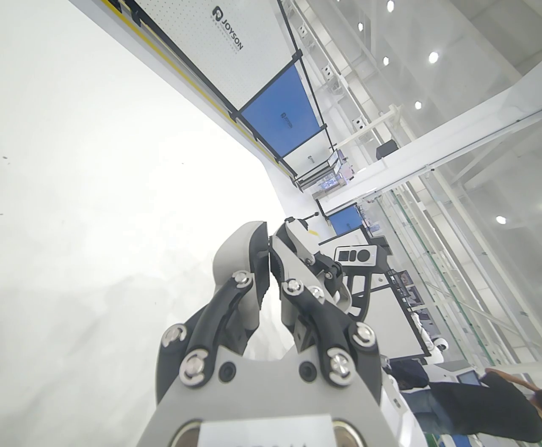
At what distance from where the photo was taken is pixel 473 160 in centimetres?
271.7

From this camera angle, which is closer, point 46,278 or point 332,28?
point 46,278

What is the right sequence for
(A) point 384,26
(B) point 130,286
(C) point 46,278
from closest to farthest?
1. (C) point 46,278
2. (B) point 130,286
3. (A) point 384,26

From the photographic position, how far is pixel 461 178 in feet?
10.428

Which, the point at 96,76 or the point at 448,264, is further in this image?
the point at 448,264

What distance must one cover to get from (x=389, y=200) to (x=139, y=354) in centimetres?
526.6

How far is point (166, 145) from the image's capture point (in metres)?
0.324

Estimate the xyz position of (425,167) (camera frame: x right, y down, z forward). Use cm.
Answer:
(208.4, -87.9, 246.6)

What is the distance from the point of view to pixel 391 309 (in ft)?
3.123

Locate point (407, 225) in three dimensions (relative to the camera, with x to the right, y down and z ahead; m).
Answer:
(3.199, -0.225, 4.322)

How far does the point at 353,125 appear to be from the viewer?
12.980 feet

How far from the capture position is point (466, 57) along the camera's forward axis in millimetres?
2032

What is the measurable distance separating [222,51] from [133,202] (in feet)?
6.894

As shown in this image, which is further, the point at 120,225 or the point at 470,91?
the point at 470,91

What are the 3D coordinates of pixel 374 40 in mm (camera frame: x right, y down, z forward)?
(1984, -3491, 3304)

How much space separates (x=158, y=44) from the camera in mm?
1529

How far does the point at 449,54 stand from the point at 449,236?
309.2 cm

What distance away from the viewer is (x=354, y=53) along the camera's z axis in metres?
3.921

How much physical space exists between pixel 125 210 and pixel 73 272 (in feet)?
0.281

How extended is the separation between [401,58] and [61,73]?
4.595m

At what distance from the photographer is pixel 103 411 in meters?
0.134

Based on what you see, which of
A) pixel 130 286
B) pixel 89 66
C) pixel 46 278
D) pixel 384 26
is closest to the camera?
pixel 46 278

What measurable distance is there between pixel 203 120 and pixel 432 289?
553.2 cm
